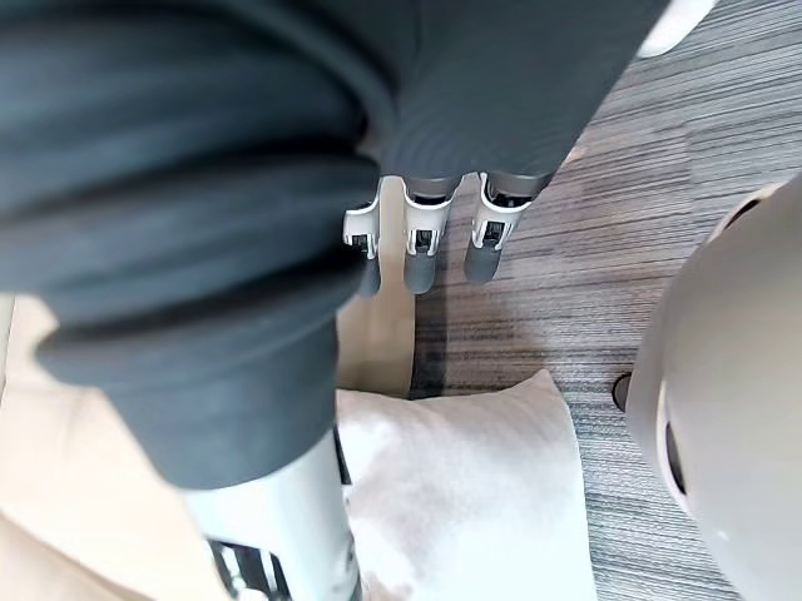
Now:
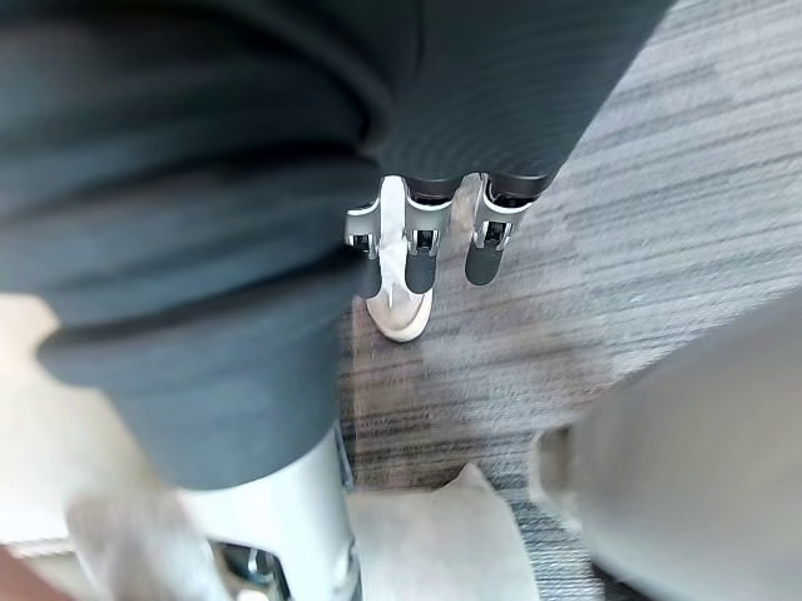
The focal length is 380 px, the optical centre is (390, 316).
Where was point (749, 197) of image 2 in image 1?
out of view
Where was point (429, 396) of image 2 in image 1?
[515, 310]
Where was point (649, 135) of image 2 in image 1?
[795, 48]
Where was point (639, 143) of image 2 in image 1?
[783, 56]
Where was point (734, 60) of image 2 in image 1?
out of view
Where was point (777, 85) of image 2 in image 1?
out of view
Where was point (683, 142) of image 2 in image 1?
out of view
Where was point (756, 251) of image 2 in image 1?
out of view
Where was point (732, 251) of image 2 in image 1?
out of view
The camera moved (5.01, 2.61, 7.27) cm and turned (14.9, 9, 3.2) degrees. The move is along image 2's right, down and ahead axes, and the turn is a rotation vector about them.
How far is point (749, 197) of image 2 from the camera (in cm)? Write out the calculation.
Match in image 1: out of view, so can't triangulate
Estimated depth ≈ 45.5 cm
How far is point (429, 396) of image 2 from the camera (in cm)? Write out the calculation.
Match in image 1: (515, 310)
Lens distortion: small
Without the rotation = (515, 310) rotated by (-14.9, -9, -3.2) degrees = (456, 404)
Disparity in x = 456 − 429 = 27 px
Pixels from centre = 456 − 390 = 66 px
Depth = (focal length × move right − pixels from centre × move ahead) ÷ disparity = (380 × 5.01 − 66 × 7.27) ÷ 27 = (1903.8 − 479.82) ÷ 27 = 1423.98 ÷ 27 = 52.7 cm
